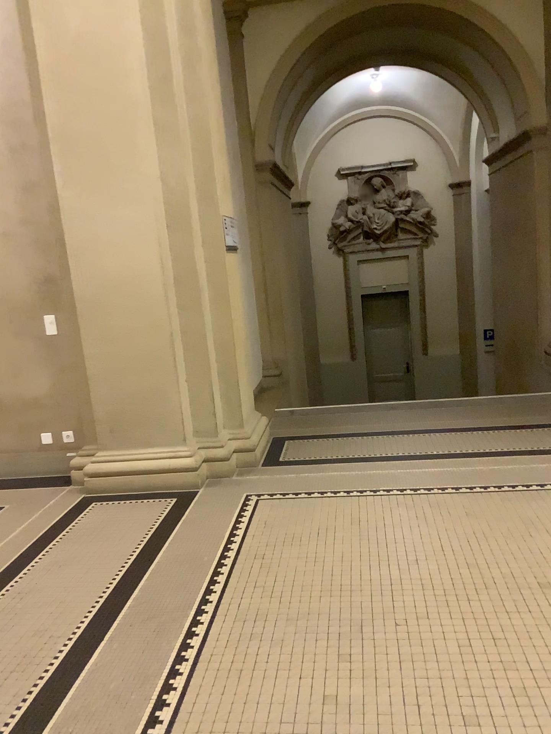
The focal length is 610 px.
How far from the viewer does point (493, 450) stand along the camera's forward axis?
167 inches

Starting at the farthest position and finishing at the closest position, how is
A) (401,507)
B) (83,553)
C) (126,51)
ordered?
(126,51) → (401,507) → (83,553)

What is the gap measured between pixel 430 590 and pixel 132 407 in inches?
93.2

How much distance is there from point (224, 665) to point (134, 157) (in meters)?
3.02

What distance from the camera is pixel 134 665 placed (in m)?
2.31

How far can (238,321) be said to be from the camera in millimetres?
4734

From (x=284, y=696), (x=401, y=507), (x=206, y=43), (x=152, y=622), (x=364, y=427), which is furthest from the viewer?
(x=364, y=427)

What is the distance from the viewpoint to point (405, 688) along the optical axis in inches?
81.4

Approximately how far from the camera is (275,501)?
3.78m

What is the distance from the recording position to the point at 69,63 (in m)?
3.84

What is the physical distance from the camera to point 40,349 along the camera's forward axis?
4570mm

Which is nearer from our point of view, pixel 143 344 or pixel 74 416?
pixel 143 344

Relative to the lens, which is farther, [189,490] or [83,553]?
[189,490]

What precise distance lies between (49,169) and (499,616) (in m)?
3.81

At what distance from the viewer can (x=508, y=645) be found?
222cm

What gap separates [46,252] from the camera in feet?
14.6

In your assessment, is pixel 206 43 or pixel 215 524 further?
pixel 206 43

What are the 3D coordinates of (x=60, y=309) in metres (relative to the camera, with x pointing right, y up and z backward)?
(-1.56, 0.36, -4.46)

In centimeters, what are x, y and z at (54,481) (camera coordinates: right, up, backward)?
(-167, -93, -463)

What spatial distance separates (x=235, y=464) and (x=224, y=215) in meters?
1.85

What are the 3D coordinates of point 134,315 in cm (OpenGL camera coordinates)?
(-93, 29, -407)

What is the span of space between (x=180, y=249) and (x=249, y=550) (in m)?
2.07

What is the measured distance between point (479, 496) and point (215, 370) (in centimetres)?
198
